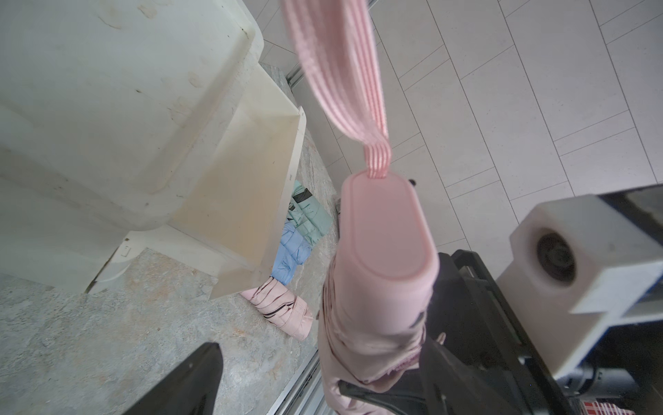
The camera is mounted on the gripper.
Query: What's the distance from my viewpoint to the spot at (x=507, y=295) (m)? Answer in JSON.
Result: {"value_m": 0.136}
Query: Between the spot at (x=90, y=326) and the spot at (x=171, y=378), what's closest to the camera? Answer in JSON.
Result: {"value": "spot at (x=171, y=378)"}
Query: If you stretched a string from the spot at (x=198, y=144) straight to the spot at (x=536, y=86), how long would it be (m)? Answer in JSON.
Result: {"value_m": 0.752}
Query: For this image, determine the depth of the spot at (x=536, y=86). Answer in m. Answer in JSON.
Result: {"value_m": 0.552}
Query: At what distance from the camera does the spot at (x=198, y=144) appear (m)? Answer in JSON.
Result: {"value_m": 0.173}
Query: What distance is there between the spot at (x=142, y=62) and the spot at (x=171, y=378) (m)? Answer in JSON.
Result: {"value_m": 0.201}
